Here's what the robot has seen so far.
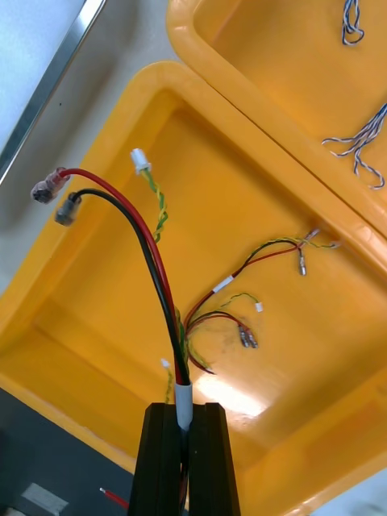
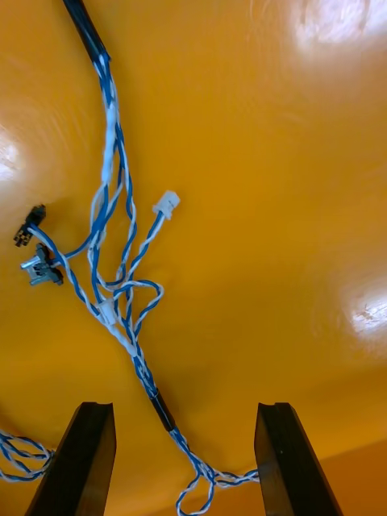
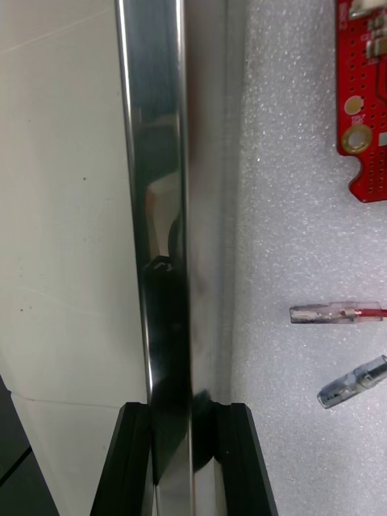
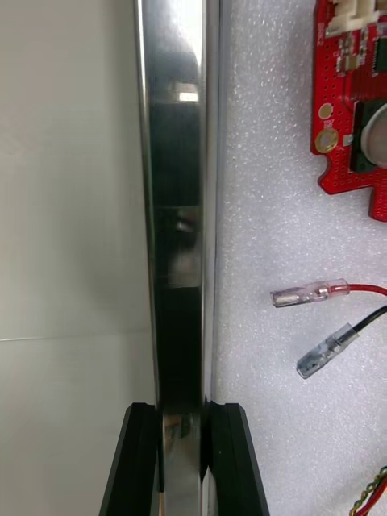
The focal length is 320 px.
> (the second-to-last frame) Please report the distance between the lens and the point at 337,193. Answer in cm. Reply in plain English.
Looks like 7.7cm.
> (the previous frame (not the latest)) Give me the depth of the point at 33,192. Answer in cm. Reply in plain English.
I'd say 9.4cm.
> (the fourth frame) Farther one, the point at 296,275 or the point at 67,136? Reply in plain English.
The point at 296,275 is more distant.
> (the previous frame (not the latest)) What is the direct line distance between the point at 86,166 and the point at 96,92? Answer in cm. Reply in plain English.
roughly 1.9cm
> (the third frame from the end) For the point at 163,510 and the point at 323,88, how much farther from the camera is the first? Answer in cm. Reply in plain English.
By about 6.2cm.
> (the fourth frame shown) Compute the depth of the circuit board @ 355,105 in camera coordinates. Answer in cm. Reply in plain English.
Close to 10.3cm.
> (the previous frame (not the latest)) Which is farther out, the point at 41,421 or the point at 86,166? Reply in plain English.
The farther one is the point at 41,421.
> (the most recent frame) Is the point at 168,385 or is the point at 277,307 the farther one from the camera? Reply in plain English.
The point at 277,307 is the more distant one.
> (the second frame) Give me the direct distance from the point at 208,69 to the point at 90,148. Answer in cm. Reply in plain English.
~4.3cm
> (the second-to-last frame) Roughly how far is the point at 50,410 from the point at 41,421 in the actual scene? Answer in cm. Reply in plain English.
approx 1.0cm
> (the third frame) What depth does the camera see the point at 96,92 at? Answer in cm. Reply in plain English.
It's about 8.0cm away.
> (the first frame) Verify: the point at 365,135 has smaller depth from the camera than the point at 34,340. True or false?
true
